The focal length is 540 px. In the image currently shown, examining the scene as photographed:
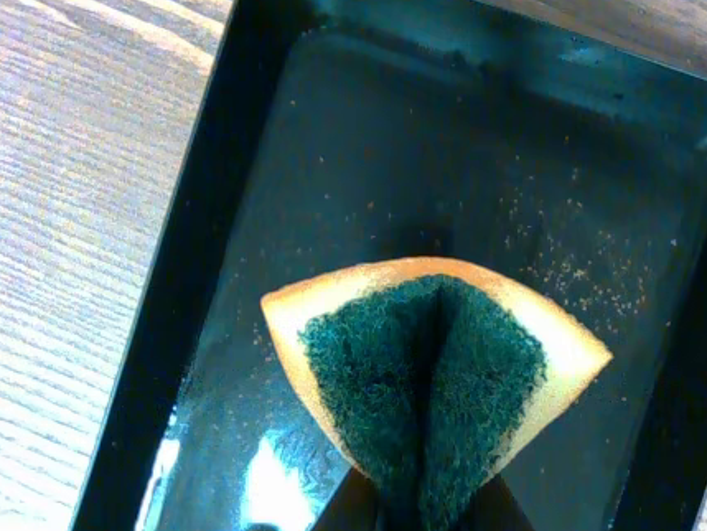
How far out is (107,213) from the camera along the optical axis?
213mm

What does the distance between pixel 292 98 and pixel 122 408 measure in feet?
0.40

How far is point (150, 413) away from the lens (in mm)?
195

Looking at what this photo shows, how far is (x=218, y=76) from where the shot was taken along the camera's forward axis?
167 millimetres

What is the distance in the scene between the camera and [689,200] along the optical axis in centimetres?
19.0

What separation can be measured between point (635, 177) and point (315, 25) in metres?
0.13

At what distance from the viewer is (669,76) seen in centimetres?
15.8

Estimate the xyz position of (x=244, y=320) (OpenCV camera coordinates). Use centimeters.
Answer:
(-4.0, 2.1, 20.6)

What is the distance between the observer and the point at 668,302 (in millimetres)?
191

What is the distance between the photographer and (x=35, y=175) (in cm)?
21.6

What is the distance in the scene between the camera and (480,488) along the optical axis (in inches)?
2.70

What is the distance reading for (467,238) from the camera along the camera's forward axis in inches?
7.80

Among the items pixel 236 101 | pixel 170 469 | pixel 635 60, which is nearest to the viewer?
pixel 635 60

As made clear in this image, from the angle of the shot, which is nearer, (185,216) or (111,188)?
(185,216)

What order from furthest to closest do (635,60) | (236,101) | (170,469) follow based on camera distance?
(170,469), (236,101), (635,60)

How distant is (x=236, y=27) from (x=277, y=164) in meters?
0.05

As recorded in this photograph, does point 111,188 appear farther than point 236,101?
Yes

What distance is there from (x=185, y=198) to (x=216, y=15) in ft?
0.27

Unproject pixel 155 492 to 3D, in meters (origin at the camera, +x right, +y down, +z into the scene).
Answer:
(-0.073, 0.085, 0.209)

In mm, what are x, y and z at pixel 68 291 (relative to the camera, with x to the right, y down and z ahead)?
(-106, 10, 215)

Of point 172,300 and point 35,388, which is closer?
point 172,300

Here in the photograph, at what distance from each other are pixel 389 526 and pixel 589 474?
6.22 inches

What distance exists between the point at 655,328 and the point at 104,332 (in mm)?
209
